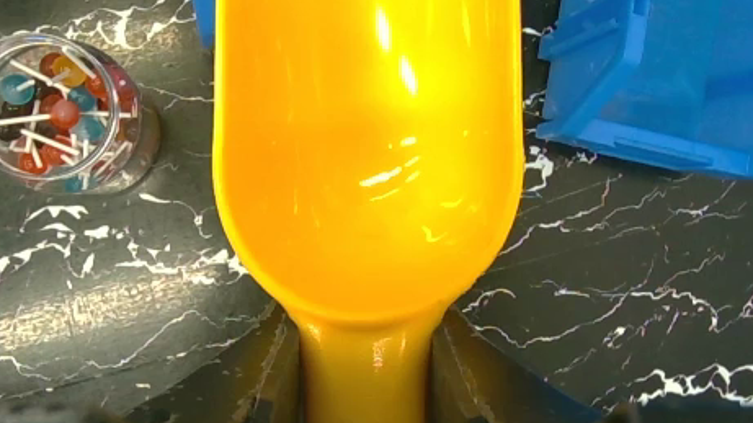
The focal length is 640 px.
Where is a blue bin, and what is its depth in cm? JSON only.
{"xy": [701, 43], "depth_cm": 47.5}
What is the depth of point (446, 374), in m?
0.098
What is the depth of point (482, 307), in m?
0.446
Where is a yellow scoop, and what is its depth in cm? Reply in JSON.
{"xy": [368, 116], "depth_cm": 13.1}
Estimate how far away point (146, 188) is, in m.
0.398
